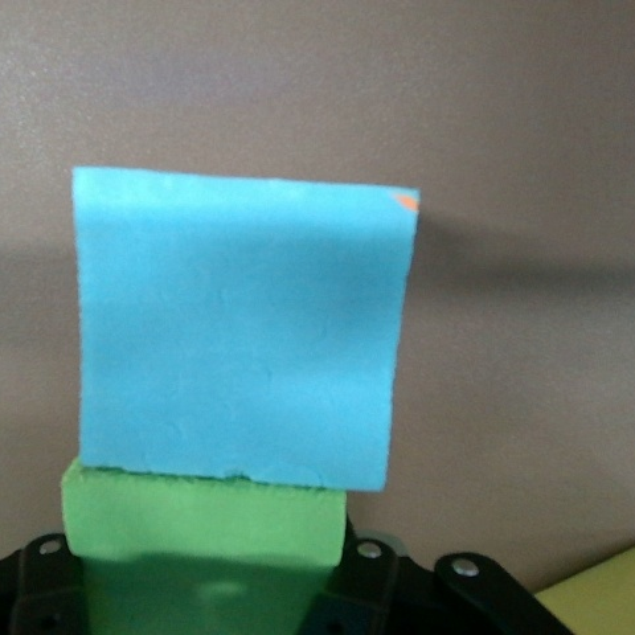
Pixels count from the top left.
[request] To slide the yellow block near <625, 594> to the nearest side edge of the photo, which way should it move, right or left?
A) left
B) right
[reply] B) right
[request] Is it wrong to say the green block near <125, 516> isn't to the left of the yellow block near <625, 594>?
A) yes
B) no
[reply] A) yes
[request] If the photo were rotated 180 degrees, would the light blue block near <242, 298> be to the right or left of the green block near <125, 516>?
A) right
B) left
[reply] B) left
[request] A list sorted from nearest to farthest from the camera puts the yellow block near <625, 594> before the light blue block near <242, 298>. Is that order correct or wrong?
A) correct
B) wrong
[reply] B) wrong
